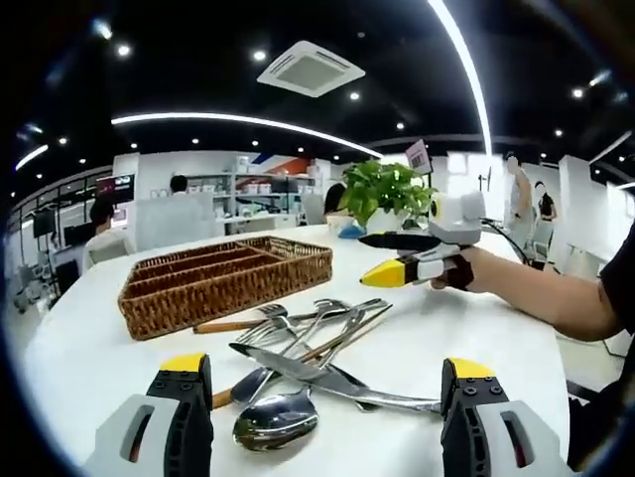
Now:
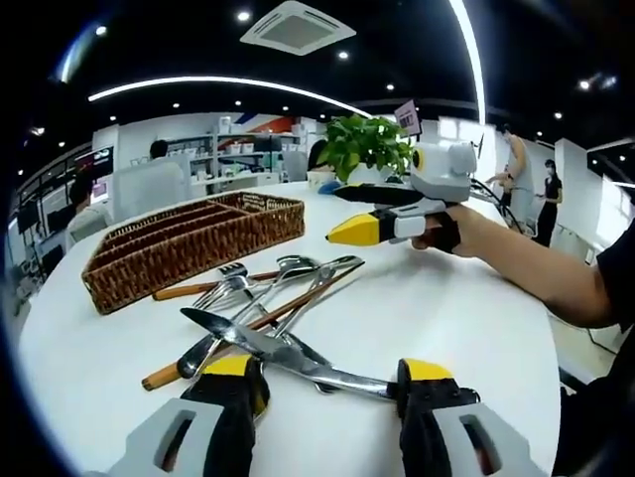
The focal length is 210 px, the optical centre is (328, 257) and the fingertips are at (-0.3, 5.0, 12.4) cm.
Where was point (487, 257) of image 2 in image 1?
[498, 291]
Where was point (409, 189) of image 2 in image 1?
[427, 235]
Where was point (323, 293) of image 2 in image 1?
[357, 332]
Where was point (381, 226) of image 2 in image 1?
[406, 270]
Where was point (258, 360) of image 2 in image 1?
[307, 387]
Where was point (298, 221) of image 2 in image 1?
[327, 266]
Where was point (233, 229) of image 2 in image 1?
[271, 273]
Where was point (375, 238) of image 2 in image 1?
[401, 281]
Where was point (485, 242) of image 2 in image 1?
[496, 277]
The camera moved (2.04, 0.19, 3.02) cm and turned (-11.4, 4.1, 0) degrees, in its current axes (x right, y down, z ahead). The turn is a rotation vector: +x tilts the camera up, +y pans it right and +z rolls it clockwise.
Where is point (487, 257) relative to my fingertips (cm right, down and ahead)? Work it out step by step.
Same point in image 1: (498, 291)
Lens distortion: too large to triangulate
Depth ~ 21.8 cm
Right of the camera ~ 21.0 cm
Down from the camera ~ 0.0 cm
From the fingertips = (right, down, depth) - fingertips = (21.0, 0.0, 21.8) - (-0.3, 5.0, 12.4) = (21.3, -5.0, 9.4) cm
Would the fingertips close on that exact spot? no
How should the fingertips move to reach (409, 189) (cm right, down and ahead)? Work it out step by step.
Same point in image 1: (427, 235)
Lens distortion: small
With the camera's turn undone = (427, 235) rotated by (11.4, -4.1, 0) degrees = (413, 193)
Disparity in x = 413 - 409 = 4 px, too small to triangulate
Depth ~ 25.2 cm
Right of the camera ~ 10.7 cm
Down from the camera ~ -9.0 cm
From the fingertips = (right, down, depth) - fingertips = (10.7, -9.0, 25.2) - (-0.3, 5.0, 12.4) = (11.0, -14.0, 12.8) cm
Would the fingertips close on that exact spot? no
